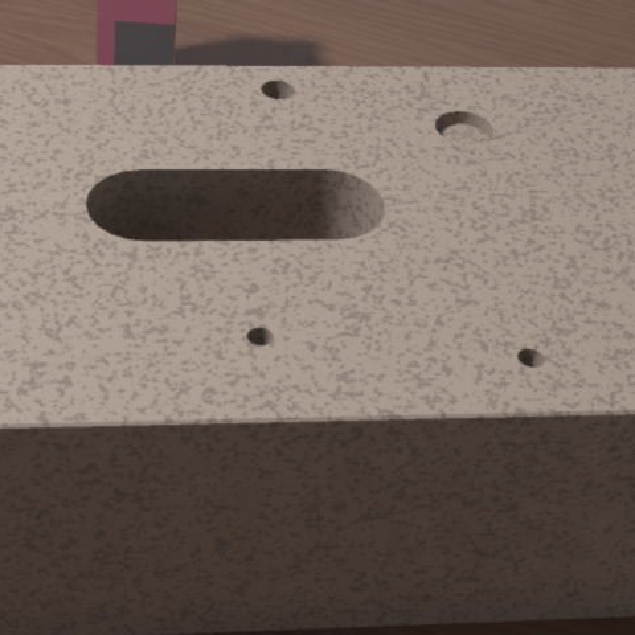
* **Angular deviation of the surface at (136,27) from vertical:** 0 deg
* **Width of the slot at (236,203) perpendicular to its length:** 0.02 m
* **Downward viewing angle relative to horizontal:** 41 deg
